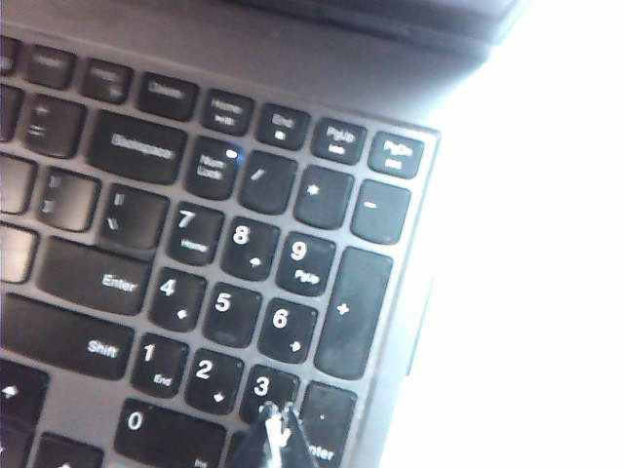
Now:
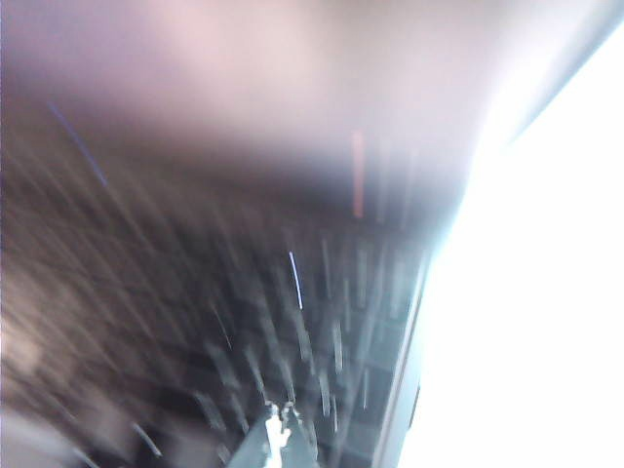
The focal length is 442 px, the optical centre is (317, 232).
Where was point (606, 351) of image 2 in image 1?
out of view
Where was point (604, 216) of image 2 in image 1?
out of view
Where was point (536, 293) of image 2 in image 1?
[595, 179]
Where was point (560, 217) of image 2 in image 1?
out of view
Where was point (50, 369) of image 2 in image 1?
out of view
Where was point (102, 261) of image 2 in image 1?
out of view
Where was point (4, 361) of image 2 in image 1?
out of view
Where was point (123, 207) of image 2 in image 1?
out of view
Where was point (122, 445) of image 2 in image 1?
out of view
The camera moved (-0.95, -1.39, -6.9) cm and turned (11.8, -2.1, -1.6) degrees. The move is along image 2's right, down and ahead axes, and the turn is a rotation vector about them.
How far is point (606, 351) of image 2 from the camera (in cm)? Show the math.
Match in image 1: out of view, so can't triangulate
Estimated depth: about 19.8 cm
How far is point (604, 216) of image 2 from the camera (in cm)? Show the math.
Match in image 1: out of view, so can't triangulate
Estimated depth: about 20.4 cm
